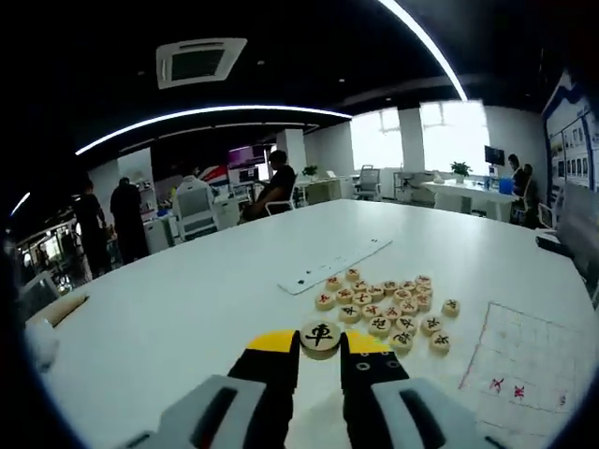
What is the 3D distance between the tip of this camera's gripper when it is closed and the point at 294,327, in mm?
129

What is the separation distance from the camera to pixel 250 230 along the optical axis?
28.08 inches

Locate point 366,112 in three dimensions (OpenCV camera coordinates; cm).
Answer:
(148.8, -363.5, 456.1)

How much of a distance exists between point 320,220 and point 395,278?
45.8 centimetres

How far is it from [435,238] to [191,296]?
1.885ft

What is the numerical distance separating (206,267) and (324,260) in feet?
0.960

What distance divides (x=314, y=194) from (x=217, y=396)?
4385mm

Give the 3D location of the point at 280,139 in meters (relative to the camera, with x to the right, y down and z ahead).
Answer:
(-1.088, -3.380, 5.867)

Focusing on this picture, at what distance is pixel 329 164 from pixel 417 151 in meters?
3.008

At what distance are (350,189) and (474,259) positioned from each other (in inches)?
161.45

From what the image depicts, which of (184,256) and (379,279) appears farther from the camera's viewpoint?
(184,256)

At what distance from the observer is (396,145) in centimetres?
431.4

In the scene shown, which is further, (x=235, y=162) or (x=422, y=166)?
(x=422, y=166)

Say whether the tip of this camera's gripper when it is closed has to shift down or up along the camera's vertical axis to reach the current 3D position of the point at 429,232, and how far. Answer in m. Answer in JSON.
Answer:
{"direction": "up", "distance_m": 0.078}

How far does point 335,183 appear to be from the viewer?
13.098 ft

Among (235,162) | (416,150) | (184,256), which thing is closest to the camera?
(184,256)

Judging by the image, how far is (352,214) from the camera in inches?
30.07

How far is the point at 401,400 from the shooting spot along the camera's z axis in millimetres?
44

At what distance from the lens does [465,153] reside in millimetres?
3033

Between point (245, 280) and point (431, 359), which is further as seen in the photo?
point (245, 280)

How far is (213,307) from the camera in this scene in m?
0.288

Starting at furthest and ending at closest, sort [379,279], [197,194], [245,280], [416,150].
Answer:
1. [416,150]
2. [197,194]
3. [245,280]
4. [379,279]

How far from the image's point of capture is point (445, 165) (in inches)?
138.43

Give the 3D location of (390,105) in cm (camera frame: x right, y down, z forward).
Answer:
(199.2, -353.1, 392.7)

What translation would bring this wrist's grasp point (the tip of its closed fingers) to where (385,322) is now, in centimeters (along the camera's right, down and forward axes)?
(8.7, 4.4, 8.5)

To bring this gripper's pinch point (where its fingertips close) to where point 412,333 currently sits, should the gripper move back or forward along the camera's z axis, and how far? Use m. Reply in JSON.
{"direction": "forward", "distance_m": 0.065}

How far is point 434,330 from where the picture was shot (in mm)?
178
